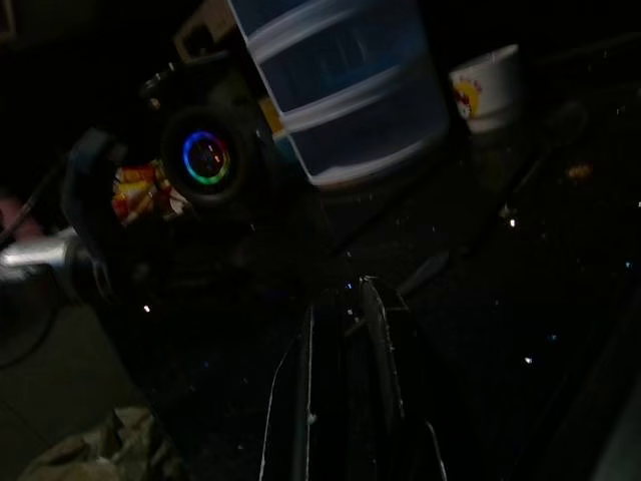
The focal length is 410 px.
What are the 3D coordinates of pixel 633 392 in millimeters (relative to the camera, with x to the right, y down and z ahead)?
(112, 58, 142)

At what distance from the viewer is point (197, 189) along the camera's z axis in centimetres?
57.6

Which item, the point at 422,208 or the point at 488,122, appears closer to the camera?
the point at 422,208

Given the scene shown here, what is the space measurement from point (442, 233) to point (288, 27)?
12.91 inches

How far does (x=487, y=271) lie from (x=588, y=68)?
36.0 cm

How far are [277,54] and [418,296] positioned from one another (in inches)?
15.30

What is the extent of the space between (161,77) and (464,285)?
0.622 meters

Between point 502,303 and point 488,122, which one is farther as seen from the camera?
point 488,122

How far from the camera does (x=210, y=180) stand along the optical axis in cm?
56.8

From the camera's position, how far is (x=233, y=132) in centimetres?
54.1

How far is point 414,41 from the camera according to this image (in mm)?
513

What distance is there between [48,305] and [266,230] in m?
0.263

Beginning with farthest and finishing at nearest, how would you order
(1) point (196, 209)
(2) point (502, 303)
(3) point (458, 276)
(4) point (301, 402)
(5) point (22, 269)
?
(1) point (196, 209) > (5) point (22, 269) > (3) point (458, 276) > (2) point (502, 303) > (4) point (301, 402)

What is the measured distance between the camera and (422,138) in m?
0.528

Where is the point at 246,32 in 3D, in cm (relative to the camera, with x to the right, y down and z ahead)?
(-9.3, -25.7, 51.7)

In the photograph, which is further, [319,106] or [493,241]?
[319,106]

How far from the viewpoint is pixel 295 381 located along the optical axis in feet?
0.233

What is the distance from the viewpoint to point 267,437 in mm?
65

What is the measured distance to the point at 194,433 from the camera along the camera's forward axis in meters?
0.228

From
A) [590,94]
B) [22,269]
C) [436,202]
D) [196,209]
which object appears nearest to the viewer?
[22,269]

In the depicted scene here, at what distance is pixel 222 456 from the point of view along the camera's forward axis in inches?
7.99

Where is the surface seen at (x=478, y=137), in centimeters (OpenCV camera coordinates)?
(20.1, -11.9, 50.5)
